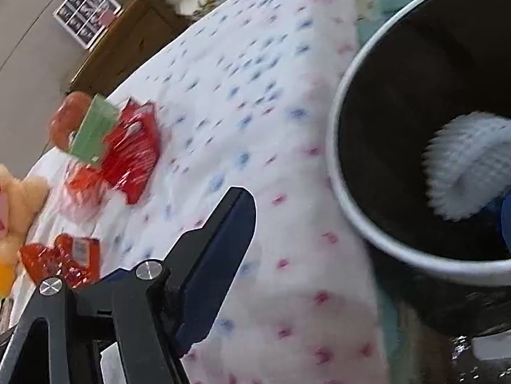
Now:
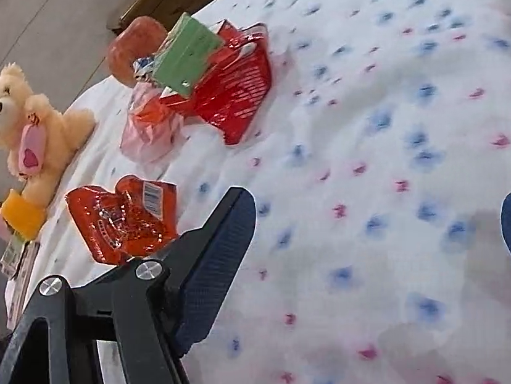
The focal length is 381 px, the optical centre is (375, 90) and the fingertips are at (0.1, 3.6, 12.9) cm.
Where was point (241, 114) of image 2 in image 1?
[137, 180]
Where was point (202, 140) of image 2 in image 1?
[117, 201]
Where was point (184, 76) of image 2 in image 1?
[93, 151]
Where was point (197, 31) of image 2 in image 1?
[99, 113]
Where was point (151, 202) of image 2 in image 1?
[80, 254]
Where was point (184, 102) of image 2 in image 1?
[103, 170]
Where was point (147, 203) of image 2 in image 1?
[76, 254]
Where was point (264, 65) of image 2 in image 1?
[151, 138]
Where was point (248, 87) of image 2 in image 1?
[141, 157]
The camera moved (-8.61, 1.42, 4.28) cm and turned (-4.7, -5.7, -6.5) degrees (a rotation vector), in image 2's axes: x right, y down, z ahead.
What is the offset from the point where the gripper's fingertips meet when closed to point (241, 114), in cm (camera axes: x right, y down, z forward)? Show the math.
In image 1: (137, 180)
Lens distortion: too large to triangulate
Depth by eye ≈ 24.8 cm
Right of the camera ≈ -9.1 cm
Down from the camera ≈ 1.6 cm
Offset = (right, down, depth) - fingertips = (-9.1, 1.6, 24.8) - (0.1, 3.6, 12.9) = (-9.2, -2.0, 11.9) cm
Between the fingers? no
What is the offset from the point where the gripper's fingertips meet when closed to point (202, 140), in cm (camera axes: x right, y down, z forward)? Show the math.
In image 1: (117, 201)
Lens distortion: too large to triangulate
Depth by eye ≈ 26.7 cm
Right of the camera ≈ -13.2 cm
Down from the camera ≈ 3.8 cm
Offset = (right, down, depth) - fingertips = (-13.2, 3.8, 26.7) - (0.1, 3.6, 12.9) = (-13.3, 0.2, 13.8) cm
Between the fingers? no
